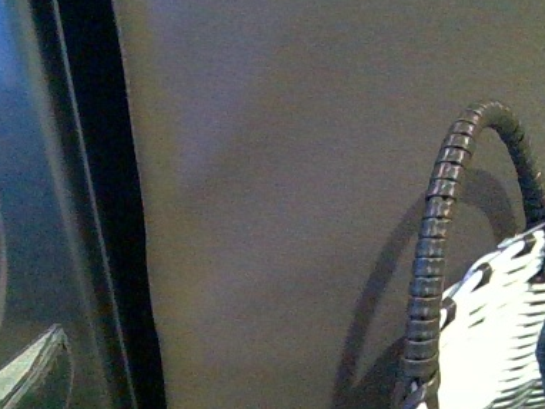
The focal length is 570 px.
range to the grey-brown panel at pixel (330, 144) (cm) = 31
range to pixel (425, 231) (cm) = 20
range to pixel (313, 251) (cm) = 34
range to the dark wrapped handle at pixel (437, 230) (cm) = 20
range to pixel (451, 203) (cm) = 20
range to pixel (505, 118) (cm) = 25
